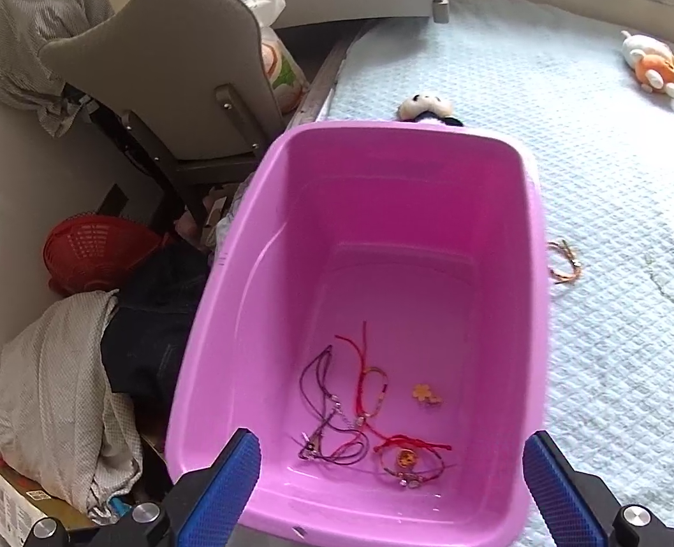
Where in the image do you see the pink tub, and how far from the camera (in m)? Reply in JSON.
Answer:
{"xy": [529, 261], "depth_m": 0.270}

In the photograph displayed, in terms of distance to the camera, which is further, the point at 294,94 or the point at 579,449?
the point at 294,94

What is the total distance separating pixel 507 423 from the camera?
0.245 m

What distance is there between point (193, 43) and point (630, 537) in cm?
72.8

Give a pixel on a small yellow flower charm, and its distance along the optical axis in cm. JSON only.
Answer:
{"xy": [425, 394], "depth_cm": 40.3}

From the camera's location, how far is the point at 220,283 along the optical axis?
1.001 ft

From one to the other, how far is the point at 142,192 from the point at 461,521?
1.430 meters

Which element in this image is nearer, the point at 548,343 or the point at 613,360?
the point at 548,343

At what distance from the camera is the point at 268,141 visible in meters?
0.799

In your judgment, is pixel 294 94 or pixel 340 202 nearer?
pixel 340 202

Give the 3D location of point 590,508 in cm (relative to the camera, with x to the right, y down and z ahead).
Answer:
(5.7, 5.2, 6.3)

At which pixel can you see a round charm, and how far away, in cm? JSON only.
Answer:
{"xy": [407, 458], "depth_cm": 36.9}

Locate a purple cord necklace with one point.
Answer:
(322, 407)

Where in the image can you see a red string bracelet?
(370, 379)

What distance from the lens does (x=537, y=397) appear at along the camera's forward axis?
0.215 metres

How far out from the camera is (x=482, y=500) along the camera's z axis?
0.246 meters

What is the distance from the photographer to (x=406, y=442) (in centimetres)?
38.0

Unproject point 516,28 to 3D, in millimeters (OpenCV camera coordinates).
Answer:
(416, -648, 778)

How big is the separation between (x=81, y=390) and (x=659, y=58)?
1424 mm

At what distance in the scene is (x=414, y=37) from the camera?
777mm

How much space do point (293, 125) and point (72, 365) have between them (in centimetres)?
65.8

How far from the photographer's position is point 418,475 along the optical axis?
1.190ft
